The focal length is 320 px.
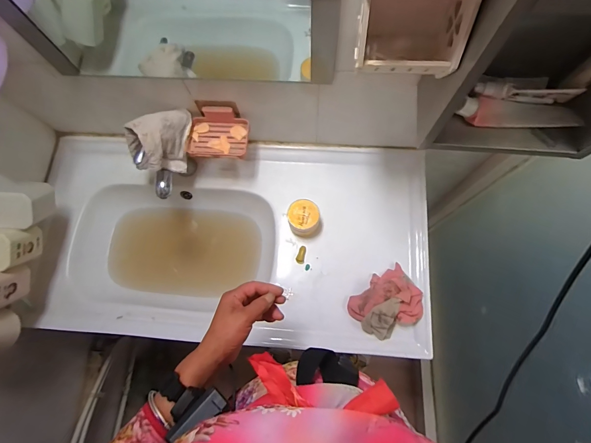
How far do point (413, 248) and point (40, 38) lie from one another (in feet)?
2.485

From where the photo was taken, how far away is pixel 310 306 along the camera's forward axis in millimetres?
672

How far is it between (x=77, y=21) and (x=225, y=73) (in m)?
0.330

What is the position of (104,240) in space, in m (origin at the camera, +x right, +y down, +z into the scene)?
(-0.462, 0.046, 0.767)

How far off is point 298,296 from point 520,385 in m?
0.533

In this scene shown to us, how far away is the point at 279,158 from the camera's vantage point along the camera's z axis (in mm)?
772

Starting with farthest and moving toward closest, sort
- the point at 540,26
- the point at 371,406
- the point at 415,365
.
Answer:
the point at 415,365 → the point at 540,26 → the point at 371,406

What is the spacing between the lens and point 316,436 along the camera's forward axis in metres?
0.272

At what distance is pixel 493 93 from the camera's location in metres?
0.488

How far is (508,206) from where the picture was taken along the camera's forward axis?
773 millimetres

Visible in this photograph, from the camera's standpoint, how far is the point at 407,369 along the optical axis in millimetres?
1227

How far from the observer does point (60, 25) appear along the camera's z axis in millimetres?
715

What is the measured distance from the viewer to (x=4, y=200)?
0.537 metres

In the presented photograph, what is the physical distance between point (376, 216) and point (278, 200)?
231mm

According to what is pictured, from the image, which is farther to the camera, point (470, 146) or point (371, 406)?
point (470, 146)

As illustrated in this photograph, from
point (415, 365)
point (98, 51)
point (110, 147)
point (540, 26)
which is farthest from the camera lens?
point (415, 365)

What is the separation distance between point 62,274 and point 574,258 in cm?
108.1

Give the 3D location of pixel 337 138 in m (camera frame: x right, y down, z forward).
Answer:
(0.094, -0.186, 0.712)

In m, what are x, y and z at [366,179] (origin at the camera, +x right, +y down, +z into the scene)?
(0.165, -0.099, 0.741)

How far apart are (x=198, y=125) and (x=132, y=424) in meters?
0.536

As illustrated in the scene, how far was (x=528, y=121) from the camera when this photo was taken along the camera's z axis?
48.6cm

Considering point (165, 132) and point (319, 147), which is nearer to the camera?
point (165, 132)

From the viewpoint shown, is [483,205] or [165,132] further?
[483,205]
